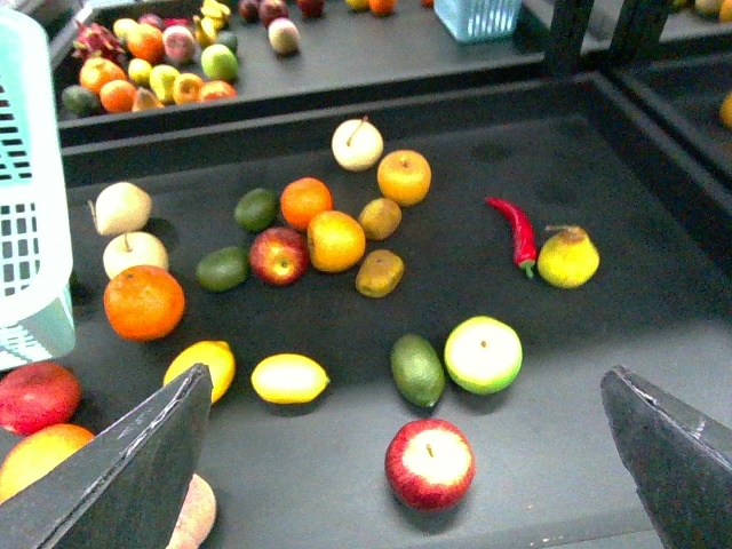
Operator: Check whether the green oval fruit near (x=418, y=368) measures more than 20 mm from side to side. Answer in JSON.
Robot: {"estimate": true}
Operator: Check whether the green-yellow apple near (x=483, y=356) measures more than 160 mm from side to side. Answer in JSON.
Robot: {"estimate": false}
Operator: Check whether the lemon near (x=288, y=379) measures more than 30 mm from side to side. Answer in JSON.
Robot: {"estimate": true}
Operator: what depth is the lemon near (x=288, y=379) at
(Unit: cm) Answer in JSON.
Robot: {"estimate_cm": 49.2}
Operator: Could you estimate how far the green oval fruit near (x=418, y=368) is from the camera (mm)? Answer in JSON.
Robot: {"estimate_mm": 490}
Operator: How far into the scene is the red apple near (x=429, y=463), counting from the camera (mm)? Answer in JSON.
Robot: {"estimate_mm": 400}
